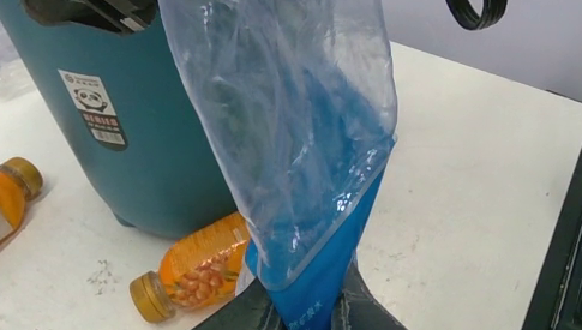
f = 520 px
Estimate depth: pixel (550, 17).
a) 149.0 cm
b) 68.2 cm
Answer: b) 68.2 cm
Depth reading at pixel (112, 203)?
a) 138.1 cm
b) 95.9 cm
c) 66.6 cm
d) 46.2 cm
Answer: d) 46.2 cm
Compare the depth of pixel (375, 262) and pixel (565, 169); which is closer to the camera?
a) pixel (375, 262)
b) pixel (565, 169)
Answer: a) pixel (375, 262)
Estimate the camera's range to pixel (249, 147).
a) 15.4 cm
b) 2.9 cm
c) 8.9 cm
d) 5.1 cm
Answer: c) 8.9 cm
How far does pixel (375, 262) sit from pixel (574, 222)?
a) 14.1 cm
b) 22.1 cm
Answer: b) 22.1 cm
